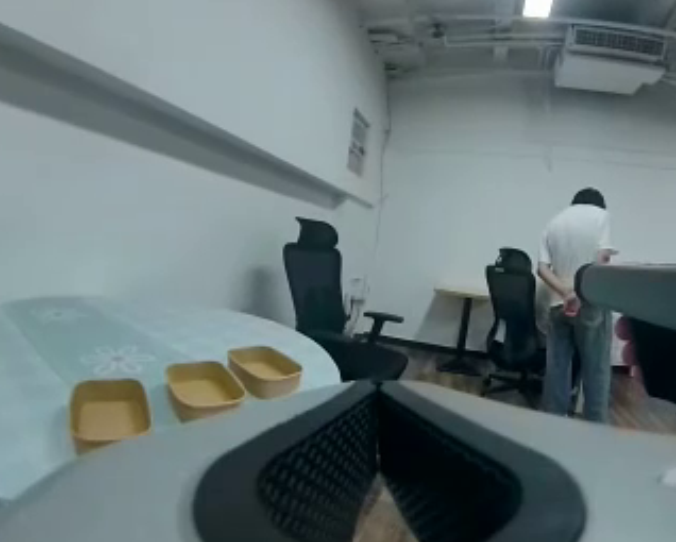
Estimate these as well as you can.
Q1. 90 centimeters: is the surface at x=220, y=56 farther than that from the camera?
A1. Yes

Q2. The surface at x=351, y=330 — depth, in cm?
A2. 334.0 centimeters

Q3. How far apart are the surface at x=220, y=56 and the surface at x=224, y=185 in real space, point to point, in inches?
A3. 25.6 inches

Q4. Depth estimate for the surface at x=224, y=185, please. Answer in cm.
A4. 162.5 centimeters

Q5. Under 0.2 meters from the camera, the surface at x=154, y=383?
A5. No

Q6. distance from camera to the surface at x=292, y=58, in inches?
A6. 65.9 inches

